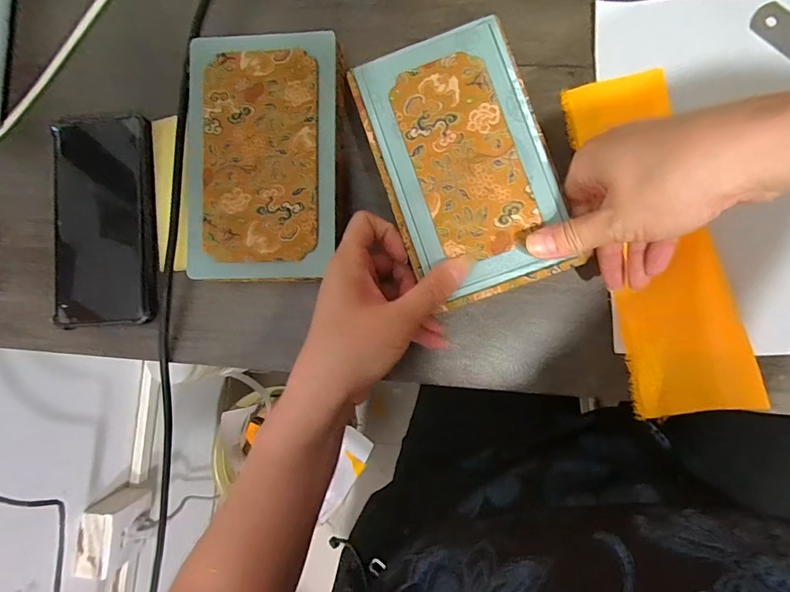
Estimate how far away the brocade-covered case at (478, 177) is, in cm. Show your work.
Edge pixels: (415, 43), (503, 292)
Real size ≈ 17.5 cm
Size in pixels = √((503 − 415)² + (292 − 43)²) = 264 px
Focal length ≈ 440 px
Depth = focal length × real size ÷ size in pixels = 440 × 17.5 ÷ 264 = 29.2 cm
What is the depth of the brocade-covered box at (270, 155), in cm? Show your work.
Edge pixels: (262, 34), (262, 279)
Real size ≈ 18.7 cm
Size in pixels = 279 − 34 = 245 px
Depth = focal length × real size ÷ size in pixels = 440 × 18.7 ÷ 245 = 33.6 cm
